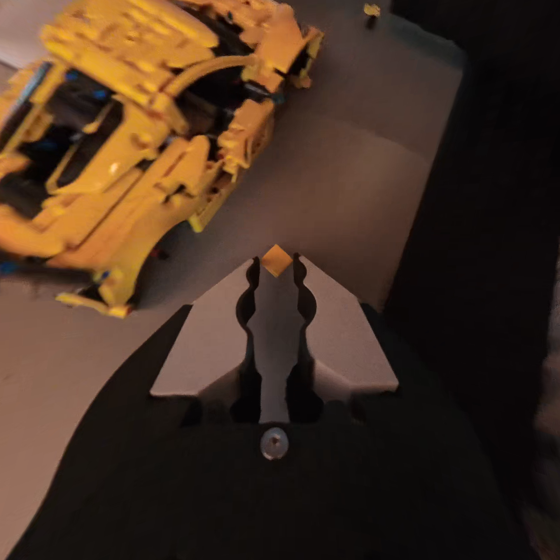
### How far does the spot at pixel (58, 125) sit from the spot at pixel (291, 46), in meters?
About 0.147 m

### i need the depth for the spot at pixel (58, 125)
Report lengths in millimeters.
About 121 mm

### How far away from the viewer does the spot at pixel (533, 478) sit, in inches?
About 5.3 in

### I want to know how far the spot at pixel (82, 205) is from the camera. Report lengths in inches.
About 4.4 in

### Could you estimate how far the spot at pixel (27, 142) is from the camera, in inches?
About 4.5 in

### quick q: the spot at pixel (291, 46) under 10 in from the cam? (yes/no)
Yes

